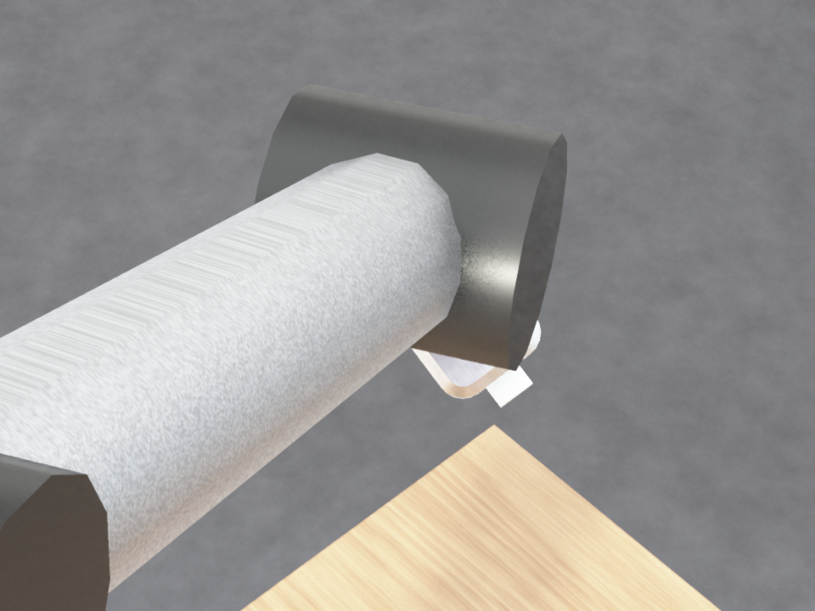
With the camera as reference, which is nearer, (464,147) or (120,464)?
(120,464)

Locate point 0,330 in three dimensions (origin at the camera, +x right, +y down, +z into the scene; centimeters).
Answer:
(-53.8, 3.3, 245.2)

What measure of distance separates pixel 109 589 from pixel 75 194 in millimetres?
2283

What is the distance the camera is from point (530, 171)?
0.568 metres

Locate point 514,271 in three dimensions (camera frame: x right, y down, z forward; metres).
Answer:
(0.032, -0.010, 0.561)

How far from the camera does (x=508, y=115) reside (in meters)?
2.740

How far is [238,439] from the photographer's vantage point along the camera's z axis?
0.431 meters

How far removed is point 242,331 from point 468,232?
137 mm

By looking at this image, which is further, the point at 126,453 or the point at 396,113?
the point at 396,113

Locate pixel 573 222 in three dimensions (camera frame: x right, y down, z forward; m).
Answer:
(0.231, -0.115, 2.587)

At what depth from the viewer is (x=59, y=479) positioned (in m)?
0.327

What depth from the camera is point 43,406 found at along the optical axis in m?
0.376

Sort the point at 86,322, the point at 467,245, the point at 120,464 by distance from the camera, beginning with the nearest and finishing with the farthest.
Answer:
the point at 120,464 < the point at 86,322 < the point at 467,245

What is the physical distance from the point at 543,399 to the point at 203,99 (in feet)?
2.472

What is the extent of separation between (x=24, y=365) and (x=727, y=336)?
2.114 meters

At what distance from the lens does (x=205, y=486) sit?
41.9 cm

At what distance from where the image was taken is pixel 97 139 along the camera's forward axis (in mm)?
2707

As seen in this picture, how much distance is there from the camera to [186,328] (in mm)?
428

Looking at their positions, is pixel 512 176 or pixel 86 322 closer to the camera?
pixel 86 322

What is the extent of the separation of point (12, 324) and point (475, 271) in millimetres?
1973

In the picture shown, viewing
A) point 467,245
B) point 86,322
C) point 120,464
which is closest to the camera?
point 120,464

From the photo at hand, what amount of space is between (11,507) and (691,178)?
239.3cm

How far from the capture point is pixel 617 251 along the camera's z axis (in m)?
2.549
